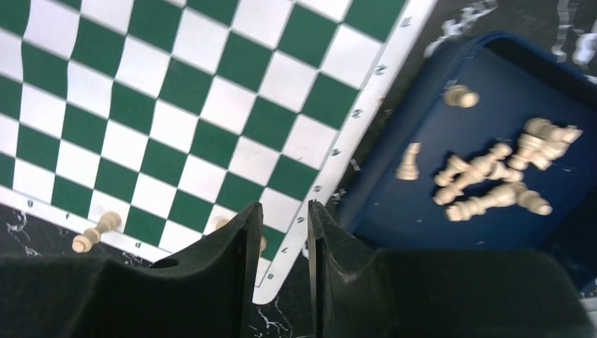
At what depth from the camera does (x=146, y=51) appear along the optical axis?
23.9 centimetres

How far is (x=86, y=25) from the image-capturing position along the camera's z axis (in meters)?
0.23

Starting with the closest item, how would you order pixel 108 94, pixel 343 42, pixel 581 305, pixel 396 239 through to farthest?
pixel 581 305
pixel 343 42
pixel 108 94
pixel 396 239

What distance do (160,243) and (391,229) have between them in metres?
0.23

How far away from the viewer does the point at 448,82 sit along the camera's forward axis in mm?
183

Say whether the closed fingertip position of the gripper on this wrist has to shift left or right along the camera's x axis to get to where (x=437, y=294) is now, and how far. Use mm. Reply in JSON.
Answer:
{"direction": "right", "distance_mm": 22}

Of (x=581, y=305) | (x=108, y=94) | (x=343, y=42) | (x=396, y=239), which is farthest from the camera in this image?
(x=396, y=239)

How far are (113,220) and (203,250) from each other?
255mm

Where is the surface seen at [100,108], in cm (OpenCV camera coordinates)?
(-16.9, -5.4, 25.8)

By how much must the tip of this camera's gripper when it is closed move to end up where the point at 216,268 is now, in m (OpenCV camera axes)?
(-0.012, 0.006, -0.075)

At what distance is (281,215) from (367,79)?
141mm

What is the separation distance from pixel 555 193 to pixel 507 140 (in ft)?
0.23

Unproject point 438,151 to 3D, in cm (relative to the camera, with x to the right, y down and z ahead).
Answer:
(11.7, -1.7, 25.5)

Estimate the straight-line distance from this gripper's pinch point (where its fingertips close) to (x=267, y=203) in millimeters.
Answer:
135

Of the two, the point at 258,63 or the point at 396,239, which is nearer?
the point at 258,63

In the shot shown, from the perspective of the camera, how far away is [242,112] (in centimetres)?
25.2

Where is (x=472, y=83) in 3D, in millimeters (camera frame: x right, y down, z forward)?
(133, -68, 233)

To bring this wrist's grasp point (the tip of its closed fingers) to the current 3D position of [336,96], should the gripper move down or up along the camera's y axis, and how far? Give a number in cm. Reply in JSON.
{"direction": "up", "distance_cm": 7.8}

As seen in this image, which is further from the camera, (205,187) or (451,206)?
(205,187)

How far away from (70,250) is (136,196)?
0.11 m

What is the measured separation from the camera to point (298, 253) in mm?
301

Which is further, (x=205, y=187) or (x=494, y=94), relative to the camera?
(x=205, y=187)

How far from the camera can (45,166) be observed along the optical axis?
282mm

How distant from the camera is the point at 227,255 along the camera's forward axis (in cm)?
8.5

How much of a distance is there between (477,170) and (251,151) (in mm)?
186

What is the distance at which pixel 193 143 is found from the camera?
0.27 meters

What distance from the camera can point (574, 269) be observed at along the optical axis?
0.791 ft
